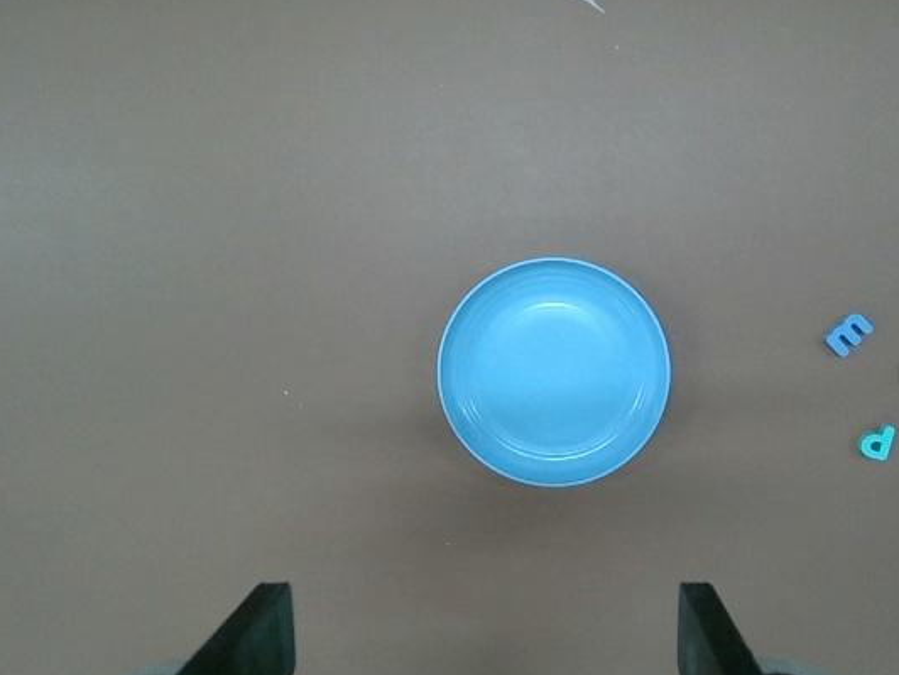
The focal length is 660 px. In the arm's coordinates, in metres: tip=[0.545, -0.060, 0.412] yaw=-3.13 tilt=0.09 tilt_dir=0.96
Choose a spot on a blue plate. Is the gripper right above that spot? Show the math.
Blue plate: pixel (551, 359)
Where the gripper would land: (542, 344)
Error right in the image ≈ 0.008 m
Error up in the image ≈ -0.013 m
Image right, in the arm's axes = (cos(yaw), sin(yaw)) = (cos(-3.13), sin(-3.13)) = (-1.000, -0.012)
Image up, in the arm's axes = (-sin(yaw), cos(yaw)) = (0.012, -1.000)
Move = error right · image right + error up · image up = 0.008 · (-1.000, -0.012) + (-0.013) · (0.012, -1.000) = (-0.008, 0.013) m
Goal = tip + move = (0.545, -0.060) + (-0.008, 0.013) = (0.537, -0.047) m
Length of the move = √((-0.008)² + 0.013²) = 0.015 m
Lined up (within 0.02 m)? 0.015 < 0.02, so yes
